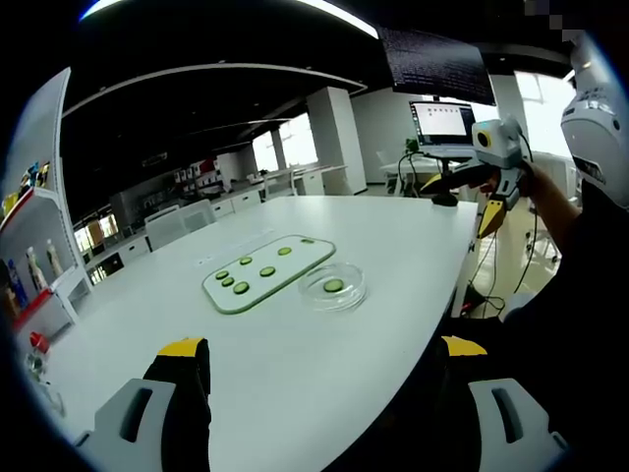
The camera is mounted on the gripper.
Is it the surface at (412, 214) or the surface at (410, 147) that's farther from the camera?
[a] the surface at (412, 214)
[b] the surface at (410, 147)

[b]

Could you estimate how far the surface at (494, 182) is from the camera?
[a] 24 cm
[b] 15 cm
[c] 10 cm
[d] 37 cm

[a]

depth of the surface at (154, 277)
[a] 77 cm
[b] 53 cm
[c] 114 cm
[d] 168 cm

[b]

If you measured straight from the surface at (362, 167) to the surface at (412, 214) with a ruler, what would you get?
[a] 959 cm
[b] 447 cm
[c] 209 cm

[b]

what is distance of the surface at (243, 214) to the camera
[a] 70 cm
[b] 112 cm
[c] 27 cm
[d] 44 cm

[b]

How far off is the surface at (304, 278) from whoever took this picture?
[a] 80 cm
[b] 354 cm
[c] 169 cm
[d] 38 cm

[d]

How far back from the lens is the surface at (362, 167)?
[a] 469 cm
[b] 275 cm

[a]

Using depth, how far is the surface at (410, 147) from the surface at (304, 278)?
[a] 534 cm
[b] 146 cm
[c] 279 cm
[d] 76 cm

[c]

